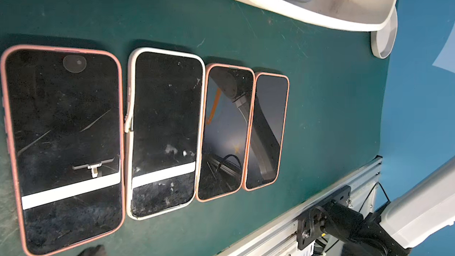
Estimate how far the pink-cased phone at <11, 50> sits to the left or right of the gripper tips. [metres] A rough figure will do.
left by 0.14 metres
What forward distance along the approach axis separates the fingertips from the pink-cased phone at <11, 50>? [metres] A rough figure will do.
around 0.09 metres
Relative to the claw's center line in the wrist camera, how far up or down is the pink-cased phone at <11, 50>? [metres] A rough figure will do.
up by 0.05 metres
